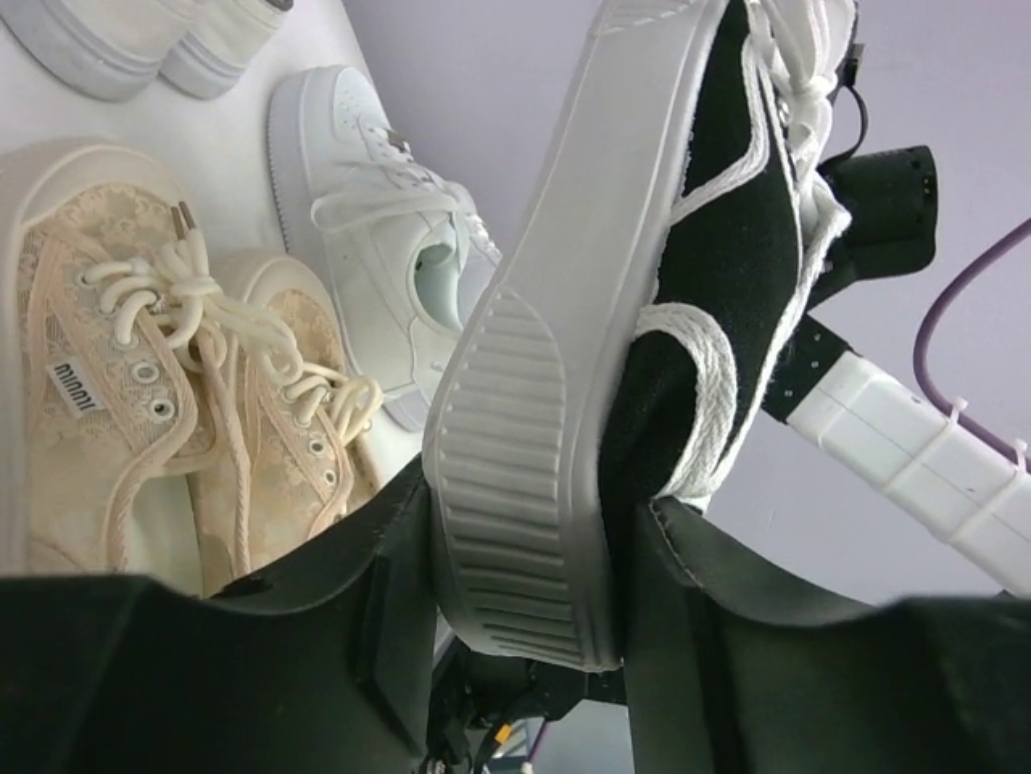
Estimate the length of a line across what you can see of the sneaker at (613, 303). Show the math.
Actual size: about 6.0 cm
Edges: (506, 258), (770, 370)
Size in pixels = sqrt((770 - 506)^2 + (370 - 258)^2) = 287 px
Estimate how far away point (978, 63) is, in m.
0.555
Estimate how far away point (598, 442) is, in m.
0.111
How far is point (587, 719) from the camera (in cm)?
65.5
